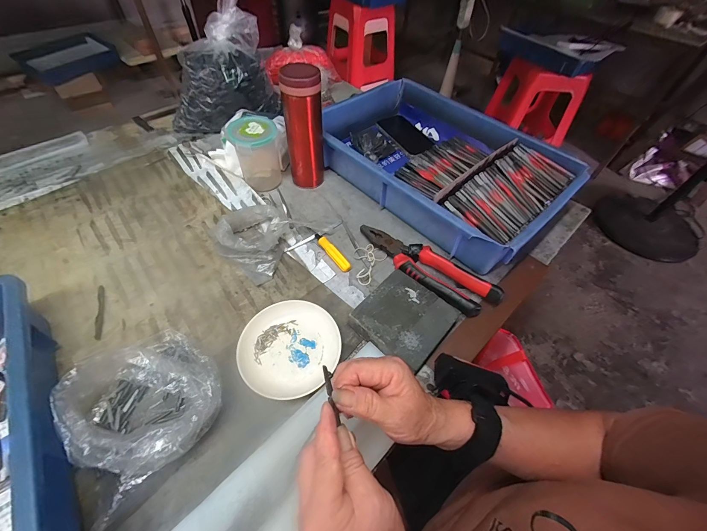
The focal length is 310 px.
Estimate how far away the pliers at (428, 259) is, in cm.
45.5
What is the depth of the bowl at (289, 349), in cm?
37.5
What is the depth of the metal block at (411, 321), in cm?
40.0
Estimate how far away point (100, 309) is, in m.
0.396
